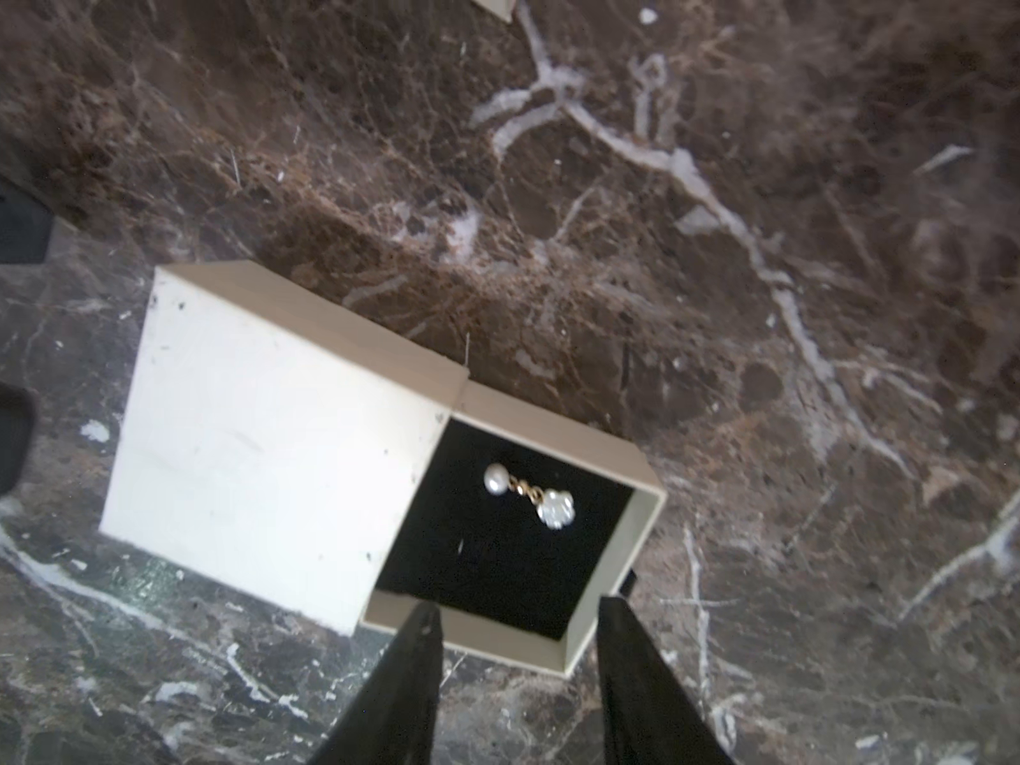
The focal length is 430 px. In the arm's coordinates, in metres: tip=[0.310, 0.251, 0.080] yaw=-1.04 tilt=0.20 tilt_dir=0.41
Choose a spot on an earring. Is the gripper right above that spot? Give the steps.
Earring: pixel (552, 500)
Spot straight below the gripper: (518, 501)
Error right in the image ≈ 0.012 m
Error up in the image ≈ 0.002 m
Image right, in the arm's axes = (cos(yaw), sin(yaw)) = (cos(-1.04), sin(-1.04)) = (0.506, -0.862)
Image up, in the arm's axes = (-sin(yaw), cos(yaw)) = (0.862, 0.506)
Move = error right × image right + error up × image up = 0.012 × (0.506, -0.862) + 0.002 × (0.862, 0.506) = (0.008, -0.009) m
New position = tip + move = (0.310, 0.251) + (0.008, -0.009) = (0.318, 0.242) m
Length of the move = √(0.008² + (-0.009)²) = 0.012 m
Lined up (within 0.02 m)? 0.012 < 0.02, so yes
